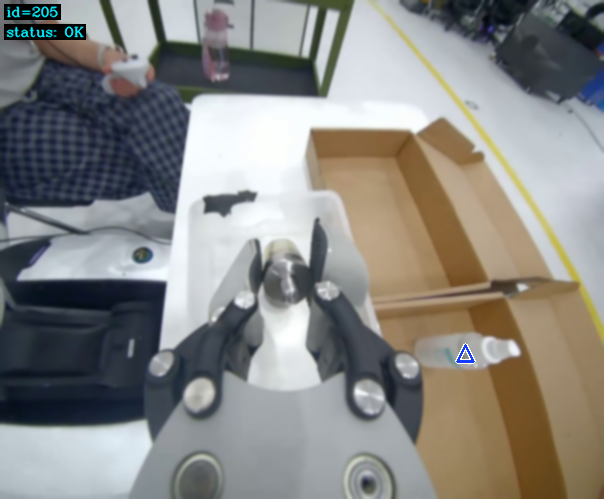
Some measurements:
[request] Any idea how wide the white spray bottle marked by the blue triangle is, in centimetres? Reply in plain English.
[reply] Close to 3.9cm.
